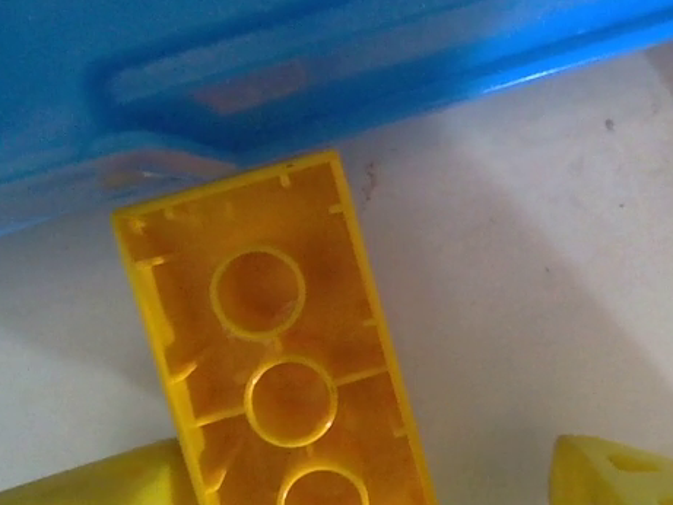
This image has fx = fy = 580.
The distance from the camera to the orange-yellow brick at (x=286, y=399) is 83 mm.
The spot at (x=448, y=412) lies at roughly 101 mm from the camera.
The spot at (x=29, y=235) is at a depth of 100 mm.
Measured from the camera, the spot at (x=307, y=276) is 85 mm away.
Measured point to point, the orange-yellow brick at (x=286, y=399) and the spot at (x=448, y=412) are 34 mm apart.
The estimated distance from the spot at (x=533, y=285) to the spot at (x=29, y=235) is 88 mm.
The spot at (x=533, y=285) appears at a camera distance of 100 mm.
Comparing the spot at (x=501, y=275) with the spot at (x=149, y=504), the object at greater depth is the spot at (x=501, y=275).
